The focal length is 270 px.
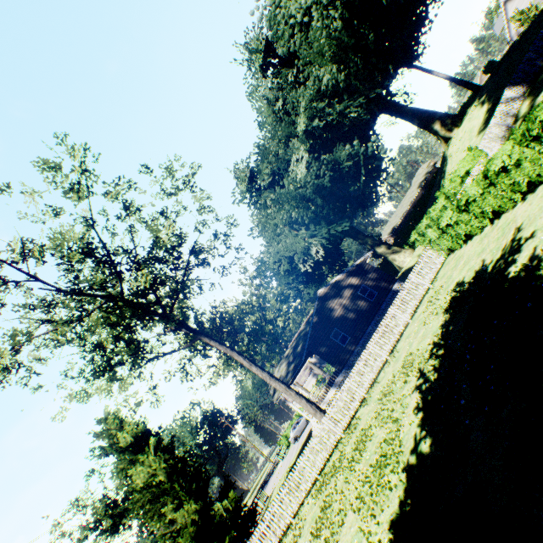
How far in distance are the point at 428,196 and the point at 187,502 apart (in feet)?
193

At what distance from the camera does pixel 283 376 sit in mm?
26609

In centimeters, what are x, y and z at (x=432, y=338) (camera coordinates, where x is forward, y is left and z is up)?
(1073, -636, -267)

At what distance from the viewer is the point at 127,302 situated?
16953 millimetres

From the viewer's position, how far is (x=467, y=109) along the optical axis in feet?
109

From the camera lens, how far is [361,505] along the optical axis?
7.94 meters

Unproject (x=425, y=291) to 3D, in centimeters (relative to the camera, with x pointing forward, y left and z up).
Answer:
(1711, -970, -126)

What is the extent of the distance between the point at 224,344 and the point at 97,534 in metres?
41.3

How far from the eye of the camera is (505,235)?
32.8ft

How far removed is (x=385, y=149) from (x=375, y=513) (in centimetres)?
2942

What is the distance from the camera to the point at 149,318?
1980 centimetres

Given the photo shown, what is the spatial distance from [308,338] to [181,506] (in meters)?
16.5

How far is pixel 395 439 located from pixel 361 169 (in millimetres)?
25517

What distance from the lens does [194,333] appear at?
726 inches

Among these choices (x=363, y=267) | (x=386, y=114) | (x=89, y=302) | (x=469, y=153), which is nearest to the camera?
(x=89, y=302)

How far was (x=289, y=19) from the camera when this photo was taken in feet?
57.7

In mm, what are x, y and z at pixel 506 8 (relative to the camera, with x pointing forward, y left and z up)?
(42781, -36966, 41377)

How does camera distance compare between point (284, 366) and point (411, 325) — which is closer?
point (411, 325)

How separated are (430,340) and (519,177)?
6643 millimetres

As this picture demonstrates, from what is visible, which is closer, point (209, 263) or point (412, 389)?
point (412, 389)

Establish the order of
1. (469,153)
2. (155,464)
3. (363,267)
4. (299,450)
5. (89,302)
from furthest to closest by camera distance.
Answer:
(299,450) > (363,267) > (155,464) > (469,153) > (89,302)

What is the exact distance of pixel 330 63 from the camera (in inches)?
1041

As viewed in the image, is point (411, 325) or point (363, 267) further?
point (363, 267)
